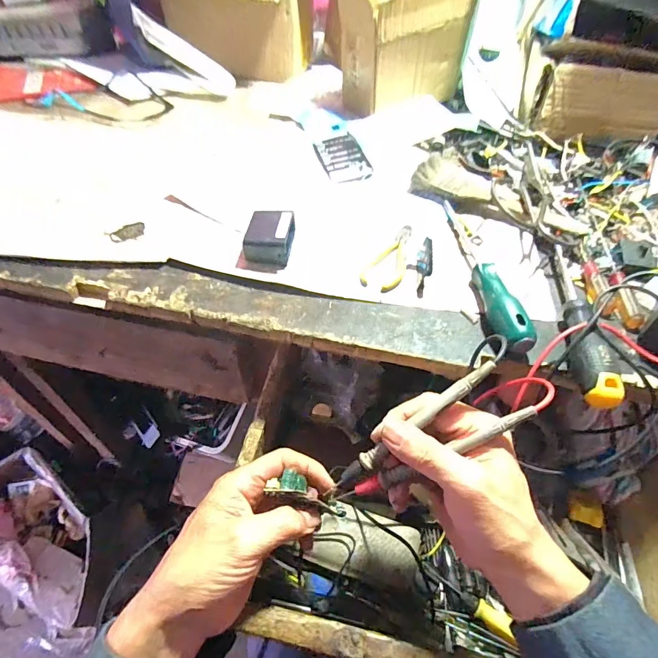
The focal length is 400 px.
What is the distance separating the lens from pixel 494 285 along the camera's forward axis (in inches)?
13.78

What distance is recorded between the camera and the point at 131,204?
44.4 cm

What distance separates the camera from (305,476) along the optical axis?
0.297m

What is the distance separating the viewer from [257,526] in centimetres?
26.6

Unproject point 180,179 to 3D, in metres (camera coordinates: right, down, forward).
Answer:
(-0.174, -0.176, 0.473)

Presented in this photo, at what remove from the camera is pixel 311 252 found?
1.311 ft

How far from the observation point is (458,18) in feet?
1.663

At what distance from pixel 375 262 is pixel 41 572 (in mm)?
937

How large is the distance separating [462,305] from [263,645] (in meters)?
0.445

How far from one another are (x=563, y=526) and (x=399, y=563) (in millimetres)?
156

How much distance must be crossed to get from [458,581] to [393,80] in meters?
0.580

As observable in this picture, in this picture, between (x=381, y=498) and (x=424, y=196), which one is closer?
(x=381, y=498)

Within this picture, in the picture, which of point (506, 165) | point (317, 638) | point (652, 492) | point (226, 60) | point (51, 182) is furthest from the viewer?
point (226, 60)

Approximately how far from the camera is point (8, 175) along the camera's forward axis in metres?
0.473

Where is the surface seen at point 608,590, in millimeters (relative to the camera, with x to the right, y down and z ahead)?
(169, 158, 242)

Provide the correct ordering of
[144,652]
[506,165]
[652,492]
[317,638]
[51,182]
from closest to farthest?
1. [144,652]
2. [317,638]
3. [652,492]
4. [51,182]
5. [506,165]

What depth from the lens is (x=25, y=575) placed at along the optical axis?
29.95 inches

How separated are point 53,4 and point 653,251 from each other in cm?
91.5

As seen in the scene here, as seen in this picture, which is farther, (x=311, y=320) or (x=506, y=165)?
(x=506, y=165)

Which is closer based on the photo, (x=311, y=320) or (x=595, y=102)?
(x=311, y=320)

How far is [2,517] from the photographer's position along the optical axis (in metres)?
0.839

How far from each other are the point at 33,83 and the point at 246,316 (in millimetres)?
642

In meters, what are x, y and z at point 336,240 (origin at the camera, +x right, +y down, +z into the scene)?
(0.008, -0.090, 0.410)
